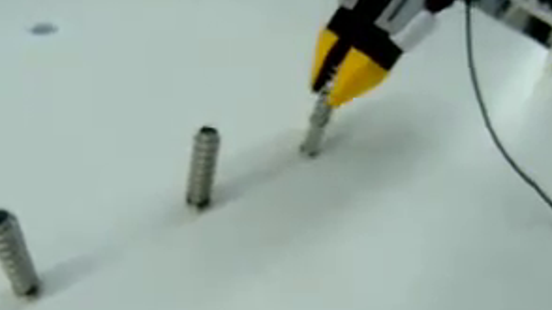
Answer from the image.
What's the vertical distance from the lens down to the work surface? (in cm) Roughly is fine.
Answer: 19cm
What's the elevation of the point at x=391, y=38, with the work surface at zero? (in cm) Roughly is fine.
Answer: 12cm
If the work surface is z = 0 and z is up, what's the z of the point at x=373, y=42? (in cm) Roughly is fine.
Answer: 11cm
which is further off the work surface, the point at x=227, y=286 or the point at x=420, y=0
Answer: the point at x=420, y=0
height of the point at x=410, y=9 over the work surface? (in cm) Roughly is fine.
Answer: 14cm
